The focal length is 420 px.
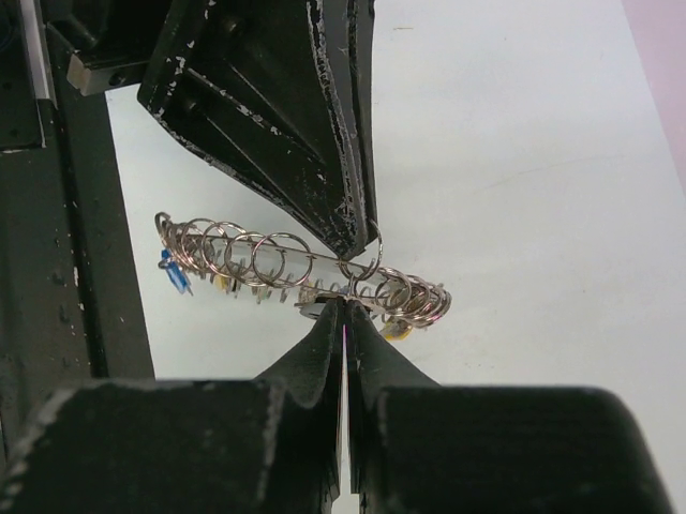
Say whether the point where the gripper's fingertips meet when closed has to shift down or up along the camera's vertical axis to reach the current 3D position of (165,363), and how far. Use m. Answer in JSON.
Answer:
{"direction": "down", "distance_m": 0.069}

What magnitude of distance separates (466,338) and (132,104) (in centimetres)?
39.2

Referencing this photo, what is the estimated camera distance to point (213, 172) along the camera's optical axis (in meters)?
0.381

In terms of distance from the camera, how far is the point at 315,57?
0.117 metres

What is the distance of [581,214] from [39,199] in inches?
22.48

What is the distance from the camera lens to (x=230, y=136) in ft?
0.469

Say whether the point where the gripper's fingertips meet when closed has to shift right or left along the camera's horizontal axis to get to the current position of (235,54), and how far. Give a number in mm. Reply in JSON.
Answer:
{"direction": "left", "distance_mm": 33}

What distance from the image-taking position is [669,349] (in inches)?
20.58

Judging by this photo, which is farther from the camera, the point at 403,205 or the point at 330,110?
the point at 403,205

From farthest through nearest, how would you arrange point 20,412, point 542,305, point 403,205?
1. point 542,305
2. point 403,205
3. point 20,412

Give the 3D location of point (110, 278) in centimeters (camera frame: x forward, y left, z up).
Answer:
(34.5, 19.7, -1.6)

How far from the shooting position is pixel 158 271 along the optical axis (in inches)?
13.84

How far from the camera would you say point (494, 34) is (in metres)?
0.526

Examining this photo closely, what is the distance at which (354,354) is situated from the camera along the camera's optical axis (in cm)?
9.3

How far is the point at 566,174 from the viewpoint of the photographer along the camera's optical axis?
1.721 feet

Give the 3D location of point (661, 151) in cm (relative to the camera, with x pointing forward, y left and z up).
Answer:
(58.6, -44.4, 15.4)

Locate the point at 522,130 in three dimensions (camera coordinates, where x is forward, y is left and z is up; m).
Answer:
(0.514, -0.215, 0.160)

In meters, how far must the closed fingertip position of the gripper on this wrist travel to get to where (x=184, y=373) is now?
0.251

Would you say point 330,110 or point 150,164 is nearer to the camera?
point 330,110

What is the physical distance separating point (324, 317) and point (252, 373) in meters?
0.266

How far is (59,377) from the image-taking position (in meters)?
0.315

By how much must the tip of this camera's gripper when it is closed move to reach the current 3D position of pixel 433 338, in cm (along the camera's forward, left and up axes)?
(27.8, -8.8, -6.4)

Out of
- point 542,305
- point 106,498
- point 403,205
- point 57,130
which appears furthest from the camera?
point 542,305

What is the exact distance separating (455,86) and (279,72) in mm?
422

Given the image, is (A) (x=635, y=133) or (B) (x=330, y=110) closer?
(B) (x=330, y=110)

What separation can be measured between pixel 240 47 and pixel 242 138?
2.9 centimetres

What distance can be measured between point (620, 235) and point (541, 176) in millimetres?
135
